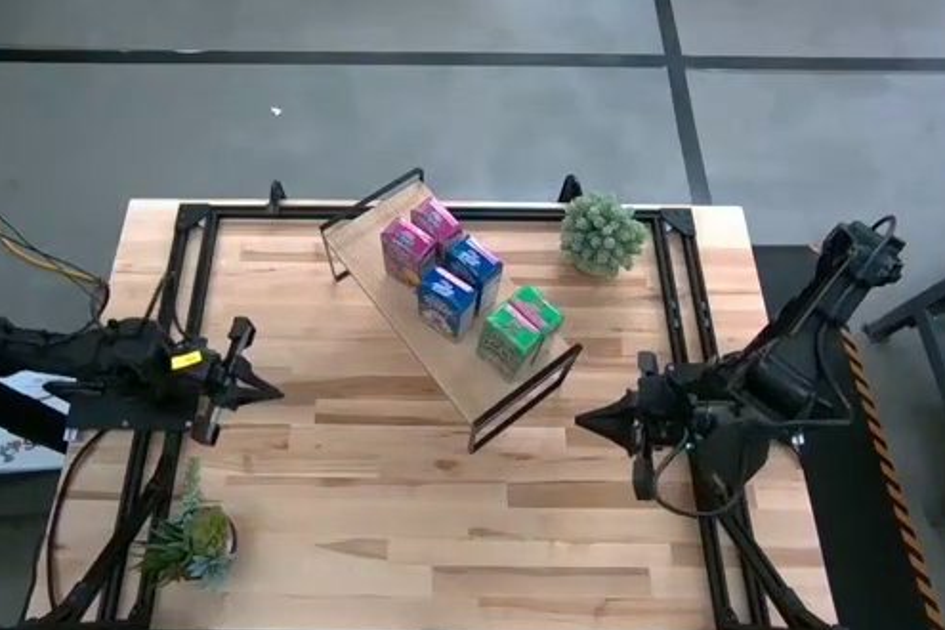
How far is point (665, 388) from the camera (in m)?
0.680
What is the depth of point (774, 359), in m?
0.669
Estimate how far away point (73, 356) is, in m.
0.851
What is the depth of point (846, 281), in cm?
69.8
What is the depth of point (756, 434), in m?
0.609
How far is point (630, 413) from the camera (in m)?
0.758
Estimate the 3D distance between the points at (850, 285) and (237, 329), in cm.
77.0
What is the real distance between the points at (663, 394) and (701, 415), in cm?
6.8
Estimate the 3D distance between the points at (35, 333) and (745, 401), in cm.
93.5
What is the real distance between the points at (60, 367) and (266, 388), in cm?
34.2
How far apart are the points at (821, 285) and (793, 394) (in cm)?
23.3
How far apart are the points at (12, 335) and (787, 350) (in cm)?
101.4
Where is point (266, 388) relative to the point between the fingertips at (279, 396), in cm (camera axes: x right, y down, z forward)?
-1.7, -1.1, -0.5
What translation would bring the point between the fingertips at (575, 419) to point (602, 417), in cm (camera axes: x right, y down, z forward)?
3.0, -0.5, -1.5
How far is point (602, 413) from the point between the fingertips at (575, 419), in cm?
3.7
